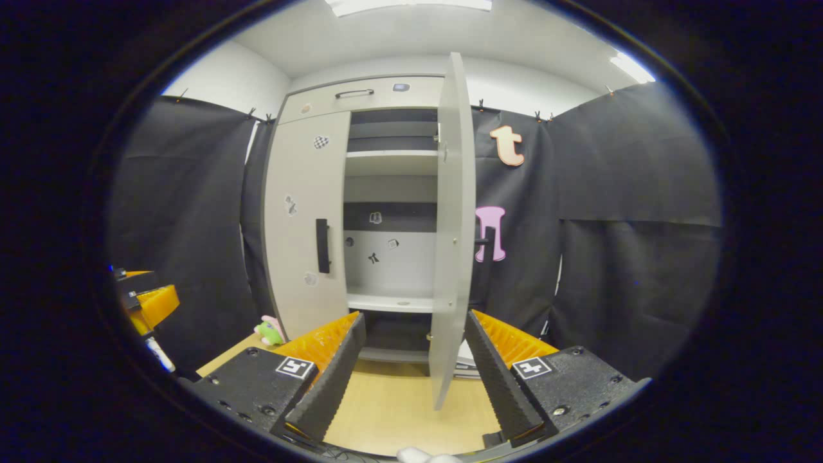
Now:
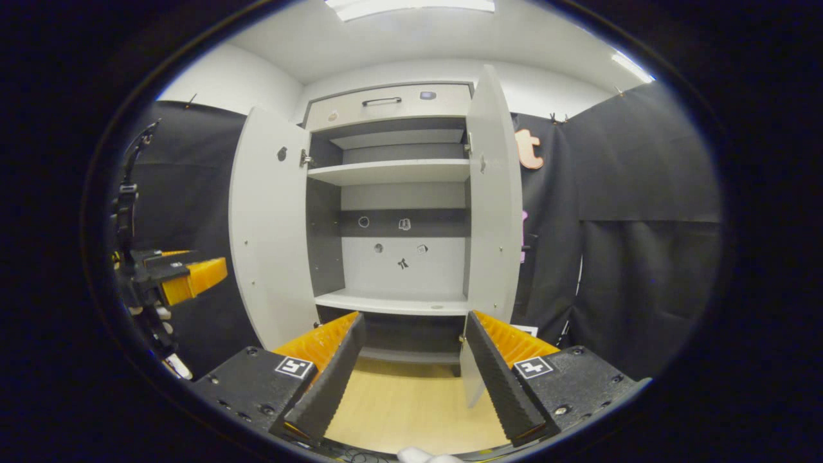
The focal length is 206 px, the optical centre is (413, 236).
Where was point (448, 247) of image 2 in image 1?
[419, 242]
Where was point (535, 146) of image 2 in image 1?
[516, 143]
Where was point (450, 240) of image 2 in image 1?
[420, 235]
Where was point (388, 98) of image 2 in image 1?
[361, 90]
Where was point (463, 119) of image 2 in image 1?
[435, 111]
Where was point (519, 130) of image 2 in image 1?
[501, 127]
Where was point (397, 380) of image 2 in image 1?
[367, 377]
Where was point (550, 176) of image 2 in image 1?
[530, 174]
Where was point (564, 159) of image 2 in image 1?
[547, 157]
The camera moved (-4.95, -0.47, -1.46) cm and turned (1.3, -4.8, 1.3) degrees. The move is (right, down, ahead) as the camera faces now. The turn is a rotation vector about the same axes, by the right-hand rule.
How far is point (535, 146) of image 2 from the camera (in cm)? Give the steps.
Same point in image 1: (516, 143)
Lens distortion: too large to triangulate
Depth by eye ≈ 93.4 cm
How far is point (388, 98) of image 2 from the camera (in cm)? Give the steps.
Same point in image 1: (361, 90)
Lens distortion: too large to triangulate
Depth by eye ≈ 48.0 cm
